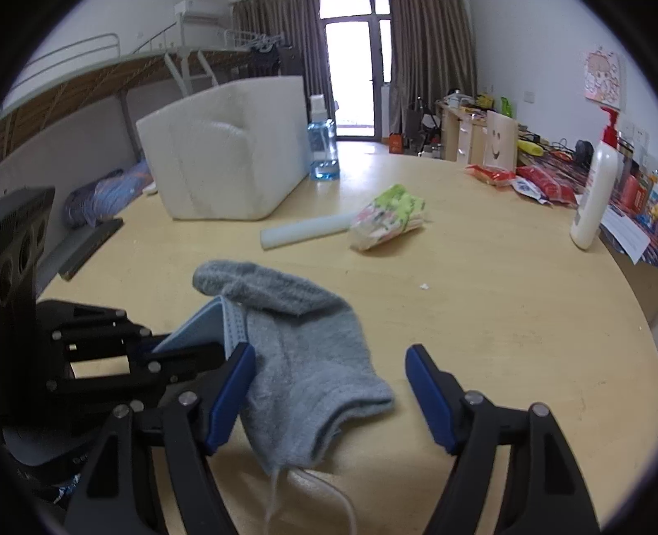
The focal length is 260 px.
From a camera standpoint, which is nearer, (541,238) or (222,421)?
(222,421)

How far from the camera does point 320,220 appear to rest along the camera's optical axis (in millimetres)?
247

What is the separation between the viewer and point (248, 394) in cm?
10.4

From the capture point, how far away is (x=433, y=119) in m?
2.290

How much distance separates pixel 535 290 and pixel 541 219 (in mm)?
168

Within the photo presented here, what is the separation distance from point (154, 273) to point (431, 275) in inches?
10.79

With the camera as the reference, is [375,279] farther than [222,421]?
Yes

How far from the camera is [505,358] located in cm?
12.8

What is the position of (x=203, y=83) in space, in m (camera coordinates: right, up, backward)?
(-1.660, 2.478, -2.414)

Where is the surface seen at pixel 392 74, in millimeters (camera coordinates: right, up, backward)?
(816, 2550, -2543)

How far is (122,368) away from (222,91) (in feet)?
0.838

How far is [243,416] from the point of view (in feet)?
0.323

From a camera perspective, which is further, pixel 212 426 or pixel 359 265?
pixel 359 265

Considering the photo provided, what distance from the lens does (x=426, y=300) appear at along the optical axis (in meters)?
0.172

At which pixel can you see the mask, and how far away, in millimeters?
(205, 325), 123 millimeters

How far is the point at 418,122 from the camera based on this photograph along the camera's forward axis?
8.404 feet

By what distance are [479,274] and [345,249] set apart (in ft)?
0.395

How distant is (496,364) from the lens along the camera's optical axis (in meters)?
0.126
